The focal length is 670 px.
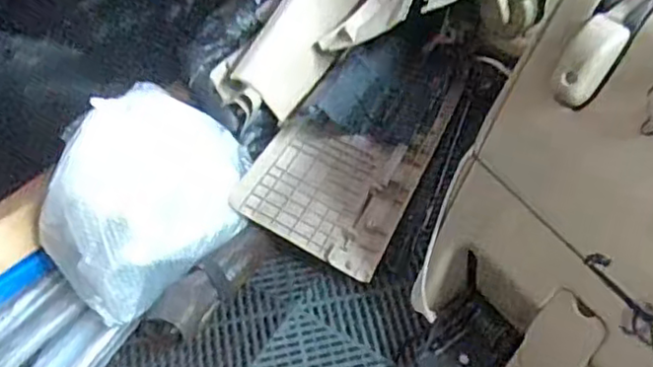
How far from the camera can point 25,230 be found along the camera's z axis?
0.933 metres

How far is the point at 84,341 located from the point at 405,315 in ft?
1.480

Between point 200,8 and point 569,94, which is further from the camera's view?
point 200,8

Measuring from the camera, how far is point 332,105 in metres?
1.112

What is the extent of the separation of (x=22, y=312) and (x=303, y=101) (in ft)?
1.764

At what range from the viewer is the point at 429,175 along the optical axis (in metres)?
1.061

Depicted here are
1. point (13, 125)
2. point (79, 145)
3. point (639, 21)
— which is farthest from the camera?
point (13, 125)

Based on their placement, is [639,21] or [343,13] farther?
[343,13]

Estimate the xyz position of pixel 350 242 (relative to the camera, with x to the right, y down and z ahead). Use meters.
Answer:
(0.035, 0.085, 0.973)

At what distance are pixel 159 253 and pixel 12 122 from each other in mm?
412

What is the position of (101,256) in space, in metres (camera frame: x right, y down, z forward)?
(-0.283, 0.091, 0.844)

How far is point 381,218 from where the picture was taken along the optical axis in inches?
39.75

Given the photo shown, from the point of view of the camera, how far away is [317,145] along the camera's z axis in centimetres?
108.4

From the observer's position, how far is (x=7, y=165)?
1118mm

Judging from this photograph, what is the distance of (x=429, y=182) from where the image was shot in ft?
3.454

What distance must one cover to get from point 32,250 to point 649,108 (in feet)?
2.619

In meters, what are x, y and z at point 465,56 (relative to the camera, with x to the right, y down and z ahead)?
(0.232, -0.212, 1.123)

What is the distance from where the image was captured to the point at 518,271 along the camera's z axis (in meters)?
0.743

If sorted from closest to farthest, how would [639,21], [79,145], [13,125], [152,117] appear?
[639,21]
[79,145]
[152,117]
[13,125]

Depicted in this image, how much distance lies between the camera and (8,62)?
41.09 inches

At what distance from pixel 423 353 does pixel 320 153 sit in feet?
1.198

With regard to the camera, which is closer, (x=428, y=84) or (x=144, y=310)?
(x=144, y=310)

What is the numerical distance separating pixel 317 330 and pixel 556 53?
0.501 metres
